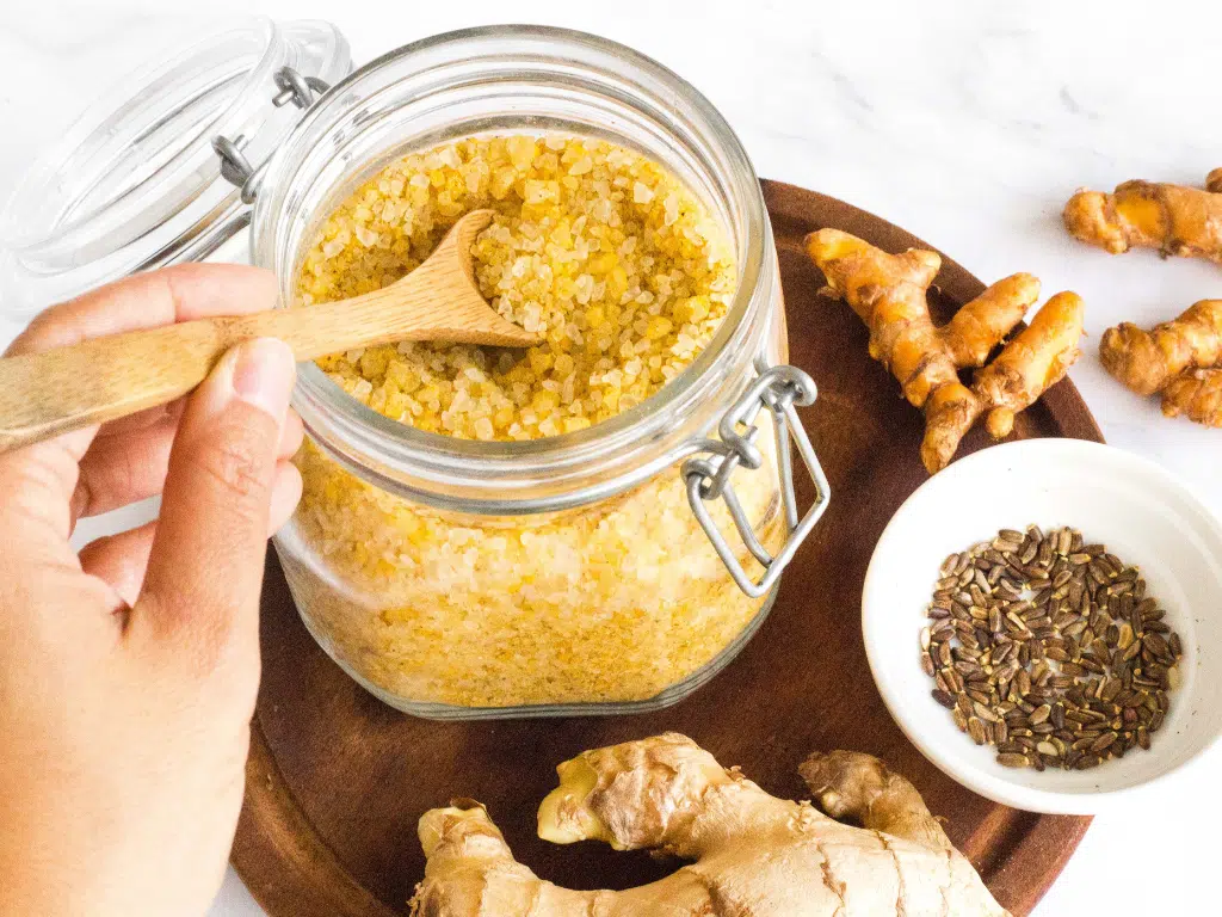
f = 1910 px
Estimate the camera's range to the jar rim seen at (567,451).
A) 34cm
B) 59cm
A
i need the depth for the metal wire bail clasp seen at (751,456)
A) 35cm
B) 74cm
A
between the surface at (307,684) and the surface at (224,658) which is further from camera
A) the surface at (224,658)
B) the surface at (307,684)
B
